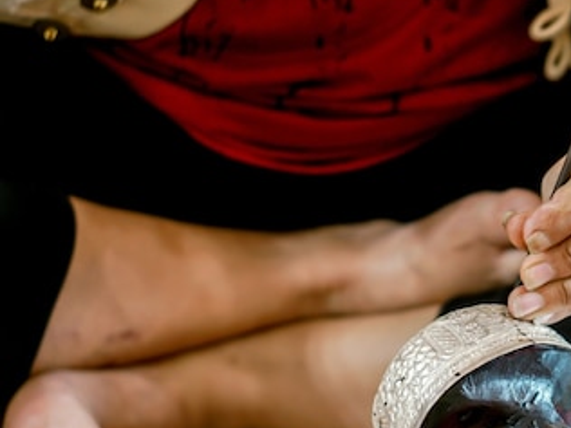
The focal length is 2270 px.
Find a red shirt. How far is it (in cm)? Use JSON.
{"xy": [338, 58], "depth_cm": 166.2}
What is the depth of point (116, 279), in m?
1.667
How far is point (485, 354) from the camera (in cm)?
138.8
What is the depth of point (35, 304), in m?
1.632
